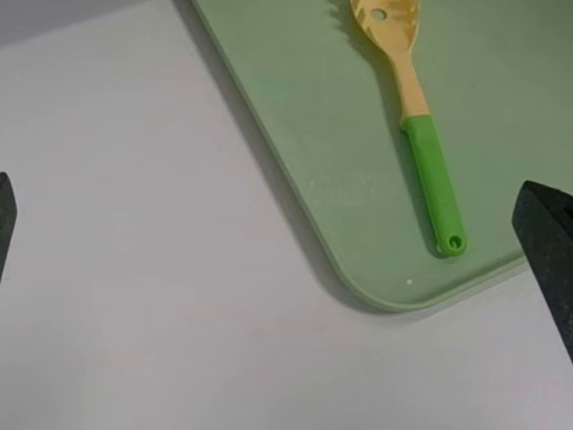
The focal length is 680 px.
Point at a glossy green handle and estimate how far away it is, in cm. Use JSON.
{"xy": [441, 201], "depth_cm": 33.7}
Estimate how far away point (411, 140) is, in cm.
35.2
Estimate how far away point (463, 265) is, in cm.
33.7
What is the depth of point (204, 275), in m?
0.329
